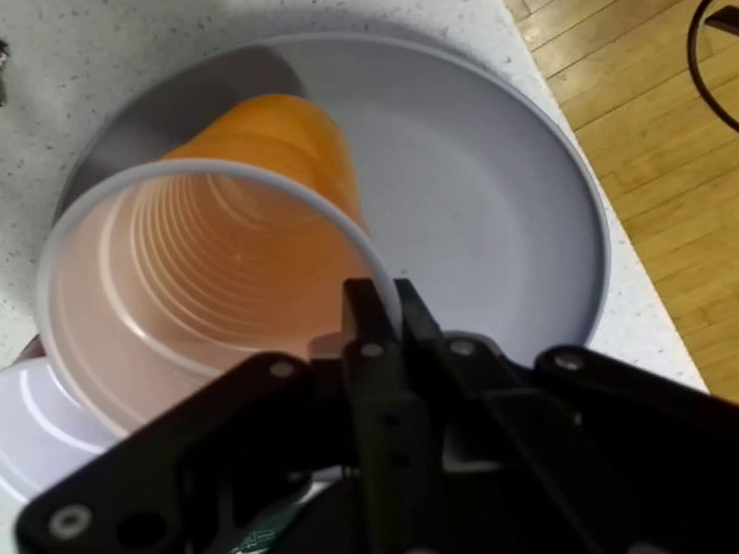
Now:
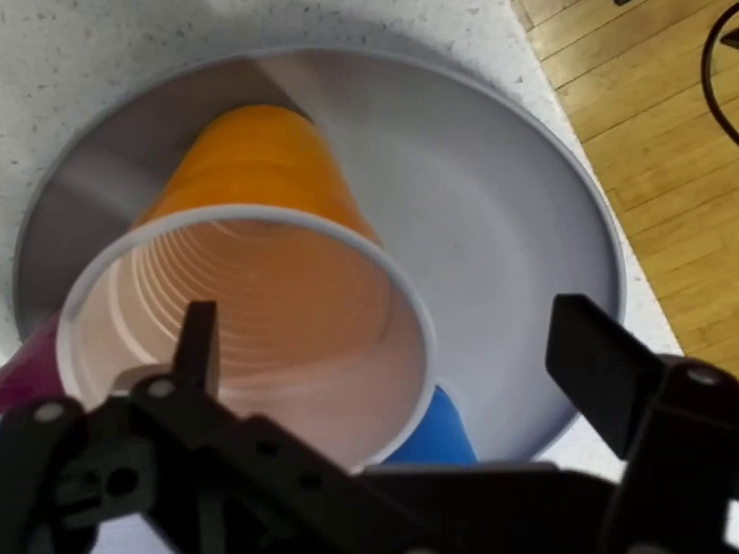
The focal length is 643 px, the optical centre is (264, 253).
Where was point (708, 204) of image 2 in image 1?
[706, 185]
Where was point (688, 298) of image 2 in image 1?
[688, 278]
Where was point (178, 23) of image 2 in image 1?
[198, 16]
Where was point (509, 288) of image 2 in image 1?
[504, 254]
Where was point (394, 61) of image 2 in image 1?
[394, 46]
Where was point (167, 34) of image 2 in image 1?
[189, 27]
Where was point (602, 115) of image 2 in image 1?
[601, 99]
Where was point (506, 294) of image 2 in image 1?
[502, 260]
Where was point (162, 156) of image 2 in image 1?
[185, 138]
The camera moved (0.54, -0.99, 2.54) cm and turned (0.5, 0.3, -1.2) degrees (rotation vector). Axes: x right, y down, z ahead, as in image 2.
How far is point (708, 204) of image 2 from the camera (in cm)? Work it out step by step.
Match in image 1: (706, 185)
Lens distortion: small
Without the rotation = (706, 185) rotated by (-0.5, -0.3, 1.2) degrees = (702, 200)
Disparity in x = 702 - 708 = -6 px, too small to triangulate
Depth by eye ≈ 119.5 cm
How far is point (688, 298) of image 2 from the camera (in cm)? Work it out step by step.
Match in image 1: (688, 278)
Lens distortion: small
Without the rotation = (688, 278) rotated by (-0.5, -0.3, 1.2) degrees = (683, 292)
Disparity in y = 292 - 298 = -6 px, too small to triangulate
Depth by eye ≈ 131.0 cm
